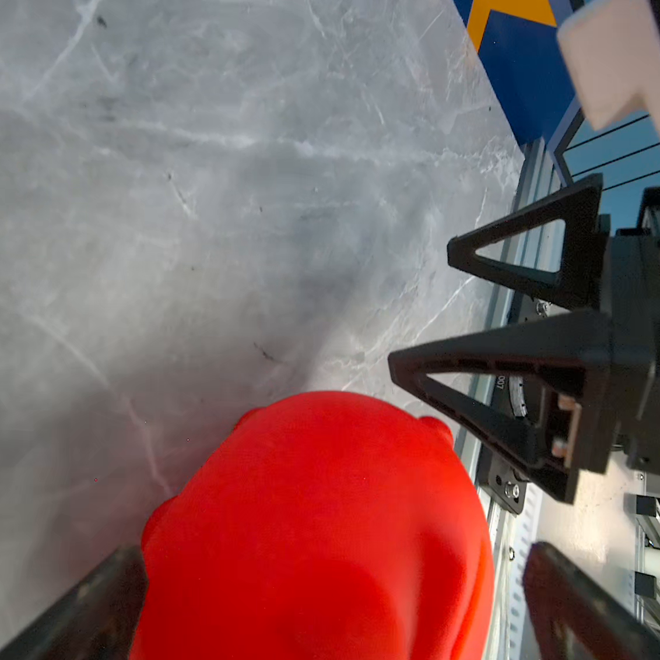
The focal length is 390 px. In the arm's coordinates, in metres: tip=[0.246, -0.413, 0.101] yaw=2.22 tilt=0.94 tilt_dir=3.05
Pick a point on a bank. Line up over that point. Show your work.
Bank: pixel (312, 544)
Going straight down, the gripper lands at: (194, 506)
Offset right in the picture ≈ -0.006 m (measured in the arm's xy plane; from this camera angle, the point appears right of the landing spot)
Offset up in the picture ≈ 0.004 m
Picture right, in the arm's axes = (cos(yaw), sin(yaw)) = (cos(2.22), sin(2.22)) = (-0.605, 0.797)
Picture up, in the arm's axes = (-sin(yaw), cos(yaw)) = (-0.797, -0.605)
Move = offset right * picture right + offset up * picture up = -0.006 * (-0.605, 0.797) + 0.004 * (-0.797, -0.605) = (0.000, -0.007) m
New position = tip + move = (0.246, -0.413) + (0.000, -0.007) = (0.246, -0.420) m
Length of the move = sqrt(0.000^2 + (-0.007)^2) = 0.007 m
Lined up before moving (within 0.02 m)? 0.007 < 0.02, so yes
